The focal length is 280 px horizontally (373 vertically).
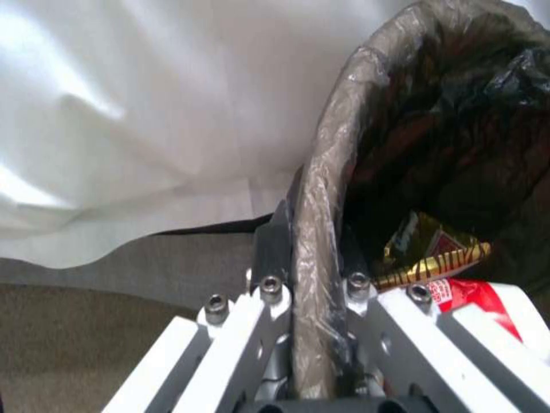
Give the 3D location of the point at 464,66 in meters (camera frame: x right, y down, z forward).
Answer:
(0.101, -0.056, 0.147)

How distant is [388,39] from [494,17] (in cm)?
5.5

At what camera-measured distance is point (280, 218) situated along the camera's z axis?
12.8 cm

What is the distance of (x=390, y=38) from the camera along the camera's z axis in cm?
12.8

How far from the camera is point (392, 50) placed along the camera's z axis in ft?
0.42

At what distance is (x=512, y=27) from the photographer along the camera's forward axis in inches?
5.35

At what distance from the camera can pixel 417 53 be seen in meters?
0.13

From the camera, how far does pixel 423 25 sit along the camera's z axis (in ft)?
0.43

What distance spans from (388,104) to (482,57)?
53mm

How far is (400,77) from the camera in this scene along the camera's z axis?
0.13 meters

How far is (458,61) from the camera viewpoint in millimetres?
144

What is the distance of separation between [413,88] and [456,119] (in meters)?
0.04

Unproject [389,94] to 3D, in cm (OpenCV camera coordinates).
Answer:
(5.6, -4.2, 13.6)

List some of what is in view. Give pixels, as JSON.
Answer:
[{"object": "yellow snack wrapper", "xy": [436, 258]}]
